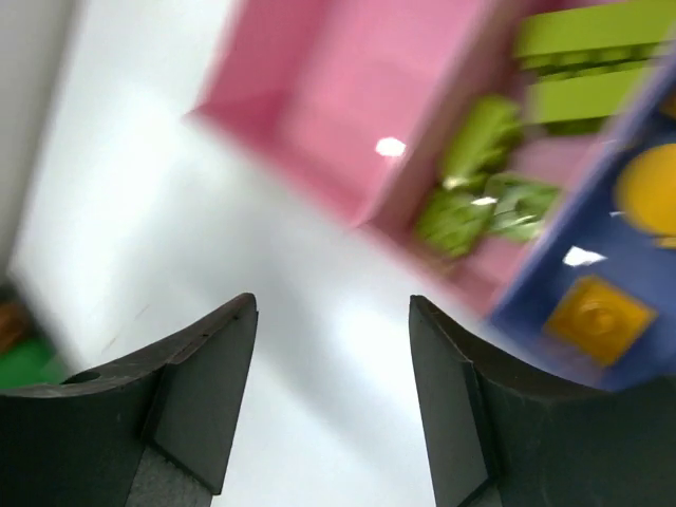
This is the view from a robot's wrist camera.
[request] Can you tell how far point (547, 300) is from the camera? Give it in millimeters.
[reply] 220 mm, roughly.
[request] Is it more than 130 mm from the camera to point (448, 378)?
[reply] no
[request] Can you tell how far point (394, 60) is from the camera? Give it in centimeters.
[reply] It's roughly 26.9 cm from the lens.
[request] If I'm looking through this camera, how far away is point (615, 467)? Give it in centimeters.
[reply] Close to 4.0 cm.
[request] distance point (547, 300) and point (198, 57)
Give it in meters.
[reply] Just about 0.353 m.
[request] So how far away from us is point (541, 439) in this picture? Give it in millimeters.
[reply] Roughly 50 mm.
